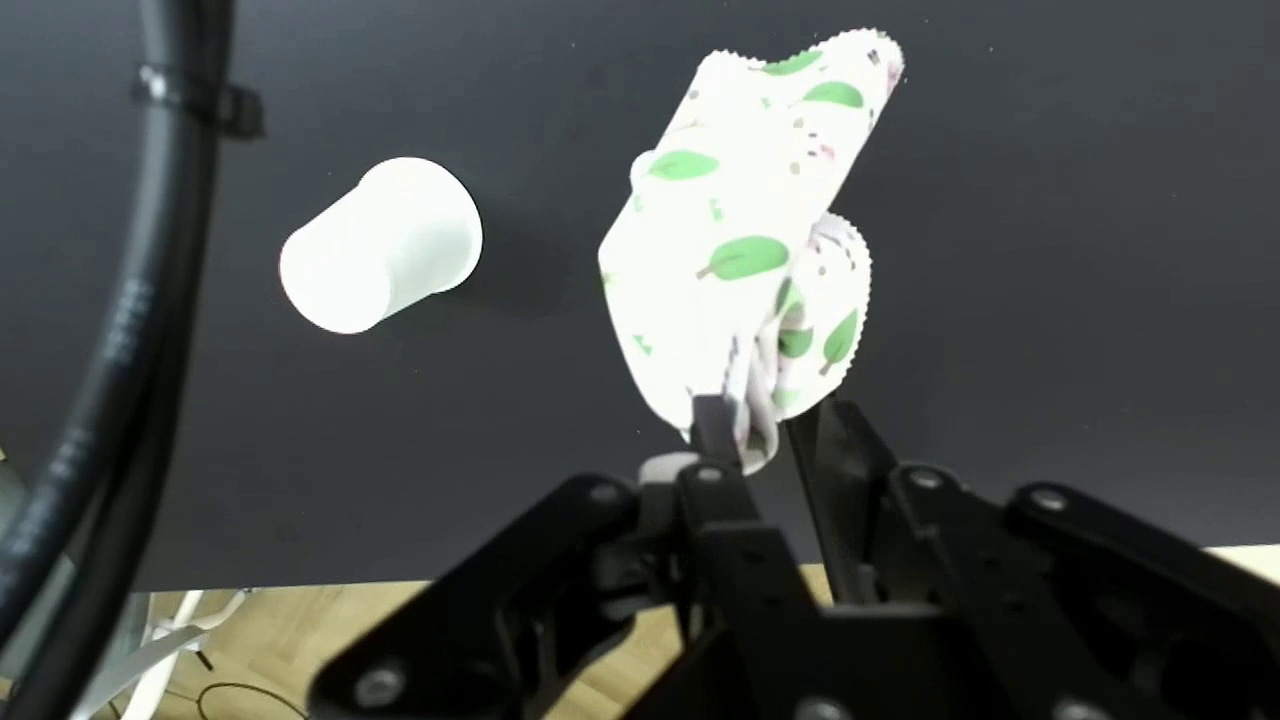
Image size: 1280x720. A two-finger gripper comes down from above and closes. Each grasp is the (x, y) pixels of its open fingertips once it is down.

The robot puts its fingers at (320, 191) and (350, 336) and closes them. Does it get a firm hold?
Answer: Yes

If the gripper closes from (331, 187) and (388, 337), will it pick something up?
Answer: Yes

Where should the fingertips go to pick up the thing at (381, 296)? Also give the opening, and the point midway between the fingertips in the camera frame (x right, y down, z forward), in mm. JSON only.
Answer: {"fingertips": [[308, 197], [409, 322]], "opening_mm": 84, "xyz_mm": [-157, -56, 406]}

